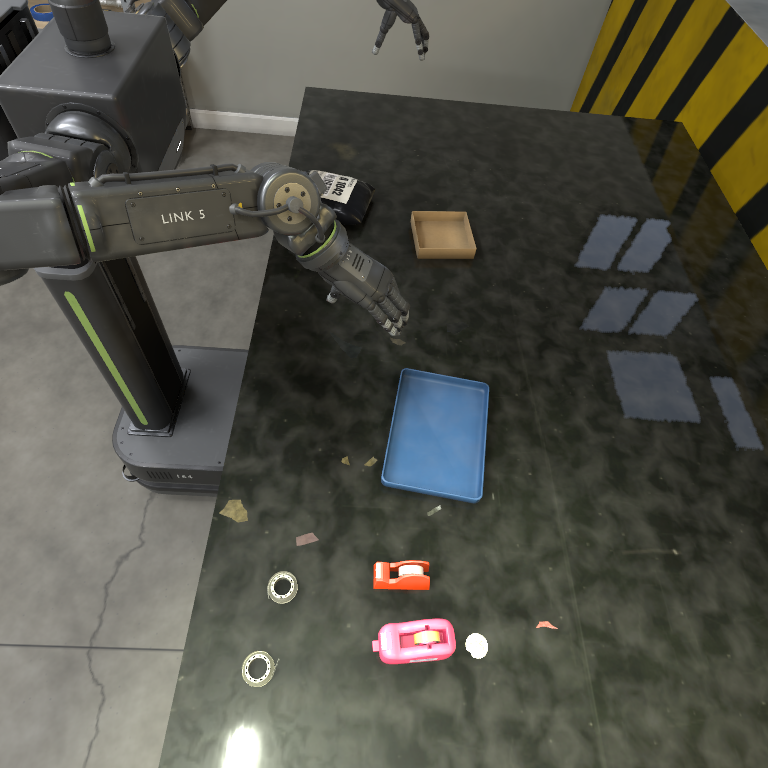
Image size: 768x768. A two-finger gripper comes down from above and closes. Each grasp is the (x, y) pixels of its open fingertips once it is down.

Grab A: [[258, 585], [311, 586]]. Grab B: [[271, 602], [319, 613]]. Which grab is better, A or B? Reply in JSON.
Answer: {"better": "A", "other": "slips"}

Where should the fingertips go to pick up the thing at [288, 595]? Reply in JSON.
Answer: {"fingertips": [[264, 586], [303, 591]]}

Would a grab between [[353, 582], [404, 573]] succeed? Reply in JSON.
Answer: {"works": false, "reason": "finger_hits_object"}

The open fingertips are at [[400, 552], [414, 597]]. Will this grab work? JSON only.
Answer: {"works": true}

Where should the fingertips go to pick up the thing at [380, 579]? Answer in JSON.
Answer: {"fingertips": [[403, 557], [403, 592]]}

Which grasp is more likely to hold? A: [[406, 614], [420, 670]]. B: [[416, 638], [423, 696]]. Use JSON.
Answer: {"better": "A", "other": "finger_hits_object"}

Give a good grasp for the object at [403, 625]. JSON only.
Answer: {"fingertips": [[414, 615], [418, 670]]}

